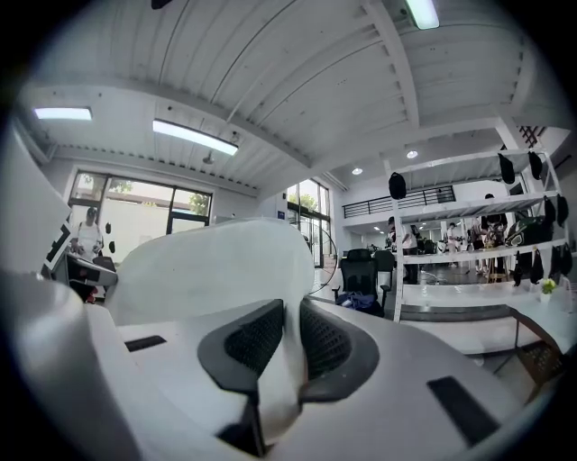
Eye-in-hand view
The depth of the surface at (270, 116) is 1.62 meters.
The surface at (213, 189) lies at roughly 3.23 meters from the camera.
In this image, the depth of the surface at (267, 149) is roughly 2.36 meters.
